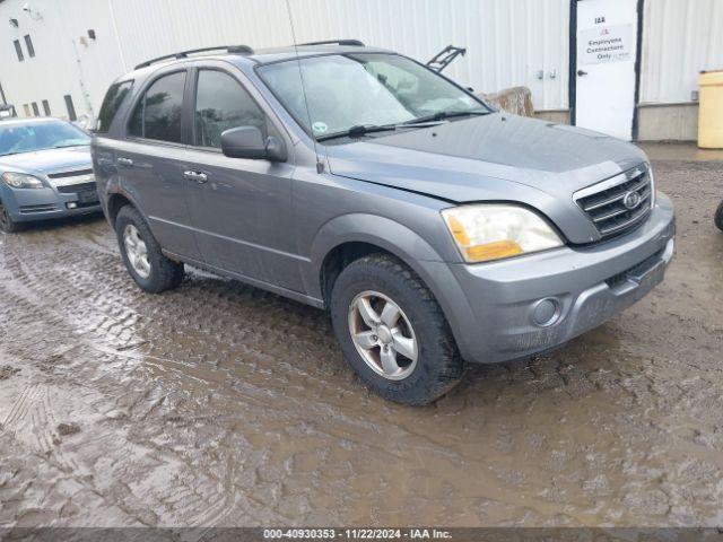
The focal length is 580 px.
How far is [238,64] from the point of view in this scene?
3691 millimetres

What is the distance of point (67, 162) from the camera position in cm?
816

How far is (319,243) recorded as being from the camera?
125 inches

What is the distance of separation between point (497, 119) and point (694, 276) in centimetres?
199

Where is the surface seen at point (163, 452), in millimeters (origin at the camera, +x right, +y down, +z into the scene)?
(-1007, 921, 2963)

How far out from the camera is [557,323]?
2.60 metres

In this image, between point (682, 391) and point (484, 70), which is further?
point (484, 70)

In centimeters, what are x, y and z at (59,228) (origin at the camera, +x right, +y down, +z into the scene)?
(-435, -61, 841)

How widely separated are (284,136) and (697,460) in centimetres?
258

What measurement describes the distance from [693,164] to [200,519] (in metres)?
7.69

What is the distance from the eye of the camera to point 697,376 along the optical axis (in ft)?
10.0

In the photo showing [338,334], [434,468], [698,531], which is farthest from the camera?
[338,334]

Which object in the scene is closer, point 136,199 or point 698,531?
point 698,531

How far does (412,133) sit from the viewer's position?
3320 mm

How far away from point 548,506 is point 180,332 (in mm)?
2960

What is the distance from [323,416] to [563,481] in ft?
4.05

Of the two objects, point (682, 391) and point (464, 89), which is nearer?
point (682, 391)

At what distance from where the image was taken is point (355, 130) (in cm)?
336

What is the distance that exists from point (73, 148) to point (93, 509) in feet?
24.9

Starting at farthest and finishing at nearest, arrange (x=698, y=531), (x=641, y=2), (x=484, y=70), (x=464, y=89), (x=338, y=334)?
(x=484, y=70) → (x=641, y=2) → (x=464, y=89) → (x=338, y=334) → (x=698, y=531)

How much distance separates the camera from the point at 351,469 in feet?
8.79

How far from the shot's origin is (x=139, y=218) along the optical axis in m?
4.89

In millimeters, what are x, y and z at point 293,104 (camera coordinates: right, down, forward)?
(-404, -985, 3449)
